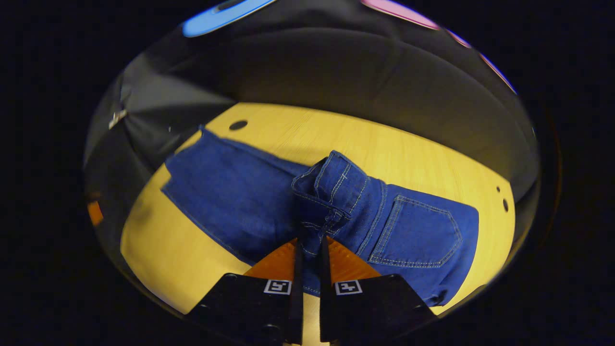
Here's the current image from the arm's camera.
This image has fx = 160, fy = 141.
camera depth of the waist at (331, 185): 19 cm
sensor-to-spot at pixel (428, 223) distance: 17 cm
nearer to lens (the spot at pixel (261, 280) / the spot at pixel (179, 195)): the spot at pixel (261, 280)
closer to viewer the spot at pixel (283, 273) vs the spot at pixel (232, 190): the spot at pixel (283, 273)
measured depth of the spot at pixel (390, 94): 24 cm
the spot at pixel (258, 270) depth value: 8 cm
